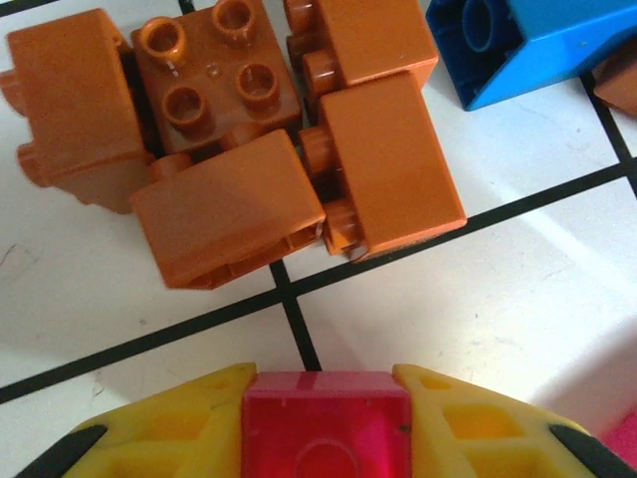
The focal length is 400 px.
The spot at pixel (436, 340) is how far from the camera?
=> 3.9 in, roughly.
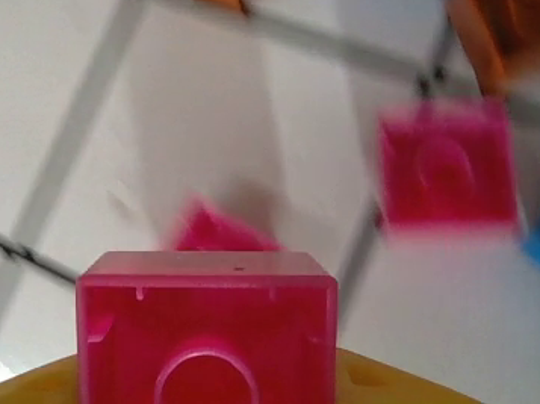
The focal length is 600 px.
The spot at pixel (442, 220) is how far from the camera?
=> 6.1 in, roughly.
